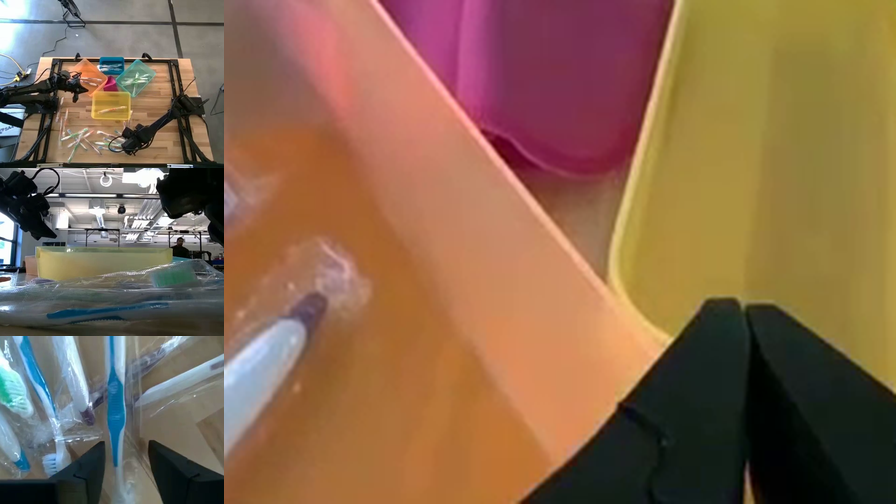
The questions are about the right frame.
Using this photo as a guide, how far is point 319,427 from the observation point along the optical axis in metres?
0.216

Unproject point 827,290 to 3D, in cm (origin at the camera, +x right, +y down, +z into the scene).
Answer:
(8.0, 1.2, 25.1)

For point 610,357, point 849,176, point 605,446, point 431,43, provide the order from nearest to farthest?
point 605,446
point 610,357
point 431,43
point 849,176

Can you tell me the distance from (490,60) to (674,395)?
16.9 centimetres

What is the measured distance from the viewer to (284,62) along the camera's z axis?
0.252 meters

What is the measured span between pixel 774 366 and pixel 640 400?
15mm

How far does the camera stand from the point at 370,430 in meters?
0.216

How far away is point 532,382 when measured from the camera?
218 mm

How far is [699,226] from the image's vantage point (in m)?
0.260

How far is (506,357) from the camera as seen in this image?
22.3 centimetres

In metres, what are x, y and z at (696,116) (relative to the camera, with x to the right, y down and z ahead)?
(0.046, -0.045, 0.286)

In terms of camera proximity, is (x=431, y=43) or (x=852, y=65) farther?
(x=852, y=65)

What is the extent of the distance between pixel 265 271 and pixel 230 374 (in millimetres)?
32

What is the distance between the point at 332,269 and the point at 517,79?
0.071 m

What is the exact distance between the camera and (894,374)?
23.6 centimetres

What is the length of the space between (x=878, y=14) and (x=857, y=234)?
0.372 feet

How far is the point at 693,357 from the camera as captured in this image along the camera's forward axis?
0.284 ft

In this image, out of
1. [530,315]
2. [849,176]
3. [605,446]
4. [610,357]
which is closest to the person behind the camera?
[605,446]

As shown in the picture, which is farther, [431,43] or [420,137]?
[431,43]

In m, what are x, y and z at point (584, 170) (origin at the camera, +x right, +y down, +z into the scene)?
(0.008, -0.024, 0.249)

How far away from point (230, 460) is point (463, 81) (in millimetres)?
107

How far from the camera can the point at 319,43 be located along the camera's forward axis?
243 millimetres

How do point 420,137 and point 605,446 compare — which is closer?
point 605,446
